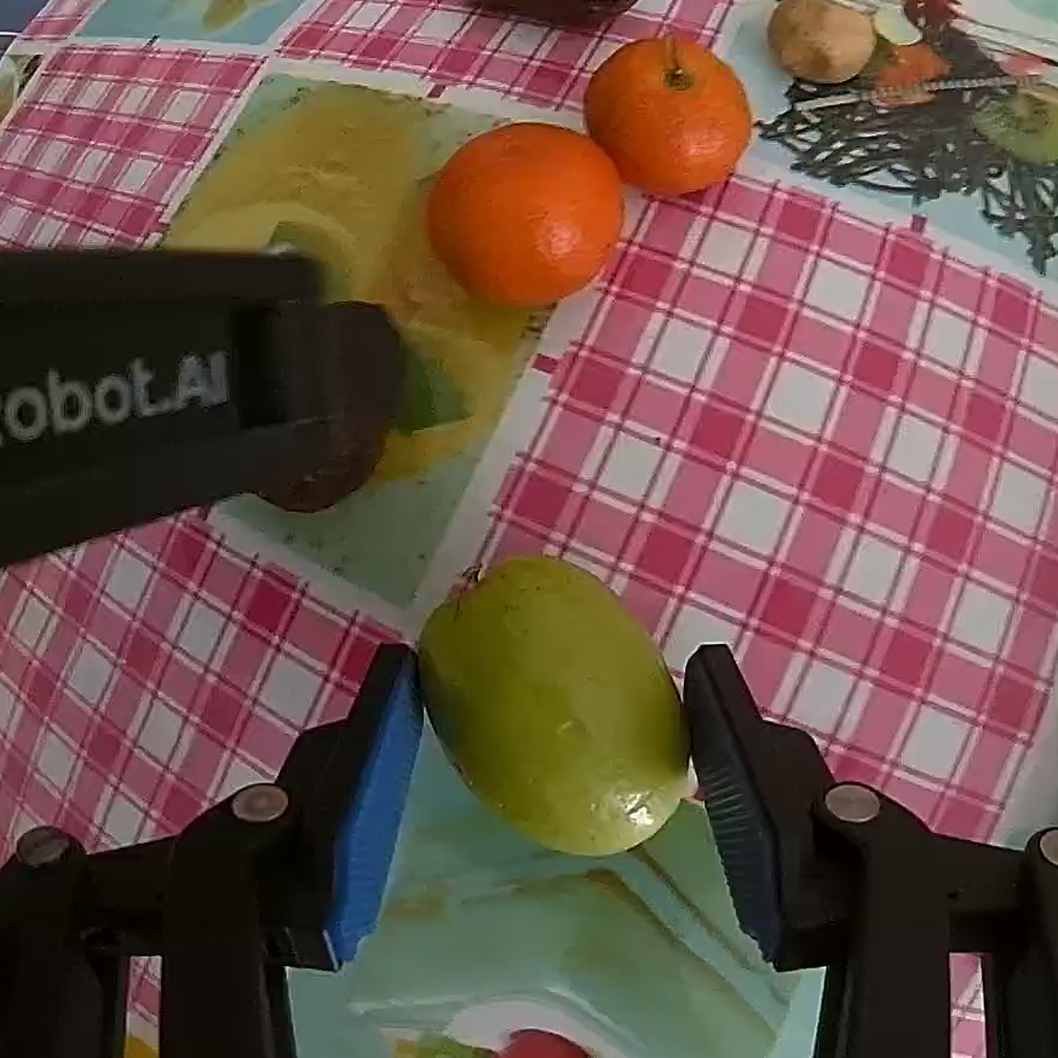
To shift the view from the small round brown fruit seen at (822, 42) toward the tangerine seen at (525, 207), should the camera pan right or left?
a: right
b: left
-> b
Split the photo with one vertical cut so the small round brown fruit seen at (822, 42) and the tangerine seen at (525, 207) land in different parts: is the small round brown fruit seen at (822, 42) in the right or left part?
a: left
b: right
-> b
